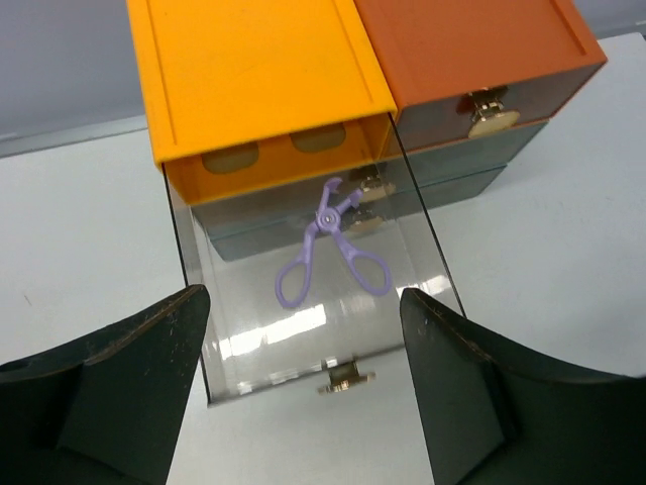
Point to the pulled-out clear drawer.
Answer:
(303,372)

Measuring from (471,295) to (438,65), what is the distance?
0.283m

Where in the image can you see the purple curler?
(325, 220)

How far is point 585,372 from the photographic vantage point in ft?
0.233

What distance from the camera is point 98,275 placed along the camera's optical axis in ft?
1.498

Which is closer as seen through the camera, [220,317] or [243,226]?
[243,226]

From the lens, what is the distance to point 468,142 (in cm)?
34.5

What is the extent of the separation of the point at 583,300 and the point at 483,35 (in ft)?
1.141

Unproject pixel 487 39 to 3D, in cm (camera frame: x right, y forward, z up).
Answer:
(12.2, 28.3, 15.1)

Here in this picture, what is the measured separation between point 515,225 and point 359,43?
1.075 feet

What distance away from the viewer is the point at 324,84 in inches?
10.53

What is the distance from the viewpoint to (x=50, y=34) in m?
0.397

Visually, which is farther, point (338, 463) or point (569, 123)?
point (569, 123)

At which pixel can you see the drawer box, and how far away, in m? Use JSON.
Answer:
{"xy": [252, 71], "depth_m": 0.269}

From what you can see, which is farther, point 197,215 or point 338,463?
point 338,463

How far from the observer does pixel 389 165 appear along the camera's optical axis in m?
0.312

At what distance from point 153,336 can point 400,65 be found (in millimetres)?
249

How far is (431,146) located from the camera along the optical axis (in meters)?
0.331

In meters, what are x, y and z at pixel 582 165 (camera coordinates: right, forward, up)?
(0.353, 0.521, 0.112)

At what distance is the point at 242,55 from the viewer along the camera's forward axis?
27.3cm
